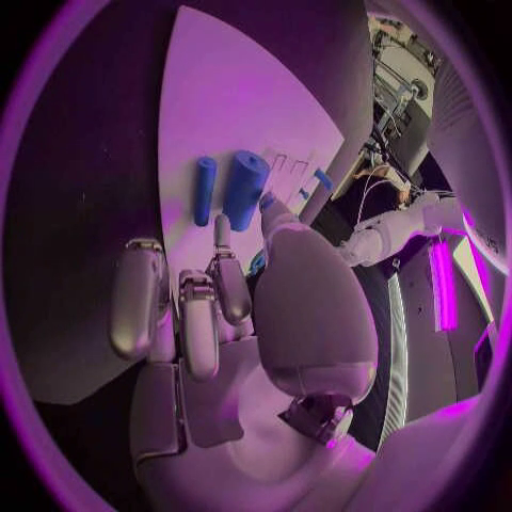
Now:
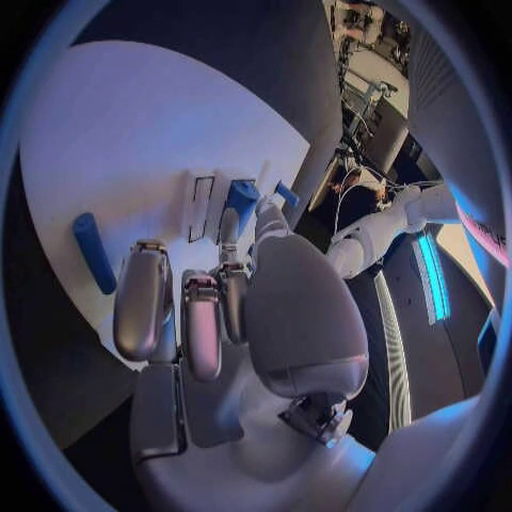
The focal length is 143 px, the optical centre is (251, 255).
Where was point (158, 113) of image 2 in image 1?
[263, 99]
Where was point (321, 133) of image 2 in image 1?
[355, 126]
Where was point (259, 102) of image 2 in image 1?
[318, 103]
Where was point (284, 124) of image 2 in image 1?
[330, 120]
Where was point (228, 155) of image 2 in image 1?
[293, 139]
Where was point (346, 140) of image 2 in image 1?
[374, 135]
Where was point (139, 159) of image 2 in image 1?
[244, 127]
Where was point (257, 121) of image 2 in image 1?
[314, 117]
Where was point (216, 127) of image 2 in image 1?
[290, 118]
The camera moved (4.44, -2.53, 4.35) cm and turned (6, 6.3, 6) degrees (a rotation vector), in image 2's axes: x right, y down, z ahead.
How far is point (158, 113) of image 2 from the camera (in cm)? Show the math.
In image 1: (263, 99)
Lens distortion: too large to triangulate
Depth ≈ 5.8 cm
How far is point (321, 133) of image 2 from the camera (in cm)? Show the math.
In image 1: (355, 126)
Lens distortion: too large to triangulate
Depth ≈ 28.9 cm
